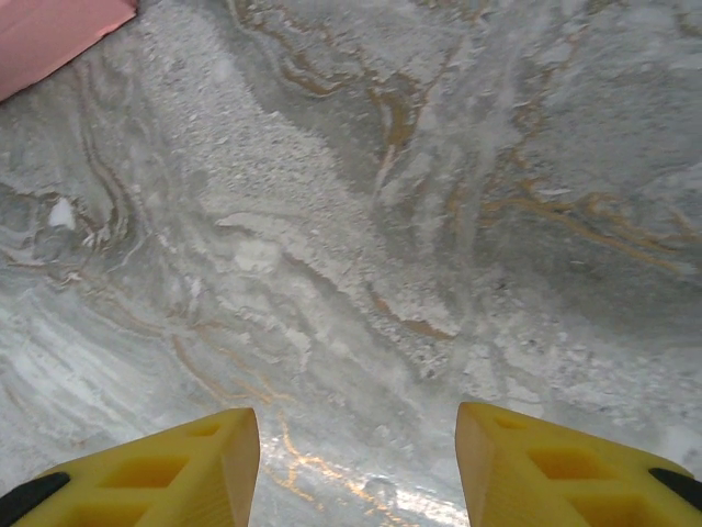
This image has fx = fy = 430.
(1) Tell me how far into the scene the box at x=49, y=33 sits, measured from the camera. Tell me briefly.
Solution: 226 millimetres.
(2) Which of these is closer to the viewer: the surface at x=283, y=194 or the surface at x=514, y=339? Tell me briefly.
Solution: The surface at x=514, y=339 is closer.
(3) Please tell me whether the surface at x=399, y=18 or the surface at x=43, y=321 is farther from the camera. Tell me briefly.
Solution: Probably the surface at x=43, y=321.
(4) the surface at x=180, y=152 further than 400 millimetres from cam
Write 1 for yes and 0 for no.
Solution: 0
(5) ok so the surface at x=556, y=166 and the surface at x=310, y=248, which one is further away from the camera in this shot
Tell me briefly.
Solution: The surface at x=310, y=248 is farther.
